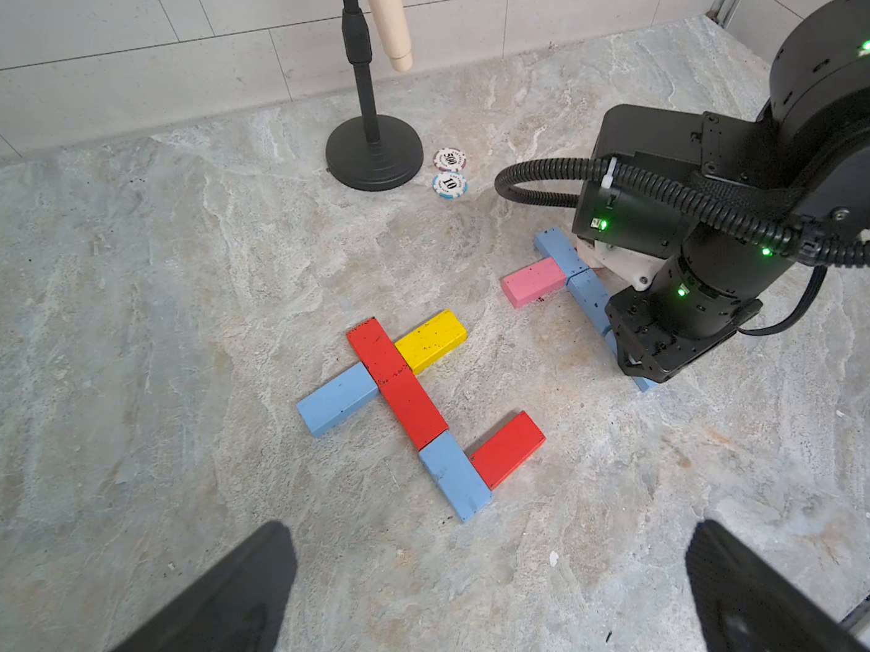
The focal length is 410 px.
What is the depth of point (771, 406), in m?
0.388
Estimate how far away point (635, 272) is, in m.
0.309
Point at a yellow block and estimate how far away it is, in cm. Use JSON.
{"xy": [441, 334], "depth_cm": 38.0}
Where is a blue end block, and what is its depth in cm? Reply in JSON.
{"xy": [454, 473], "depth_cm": 32.0}
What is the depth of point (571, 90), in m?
0.614
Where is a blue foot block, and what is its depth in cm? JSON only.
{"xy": [553, 243], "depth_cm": 44.5}
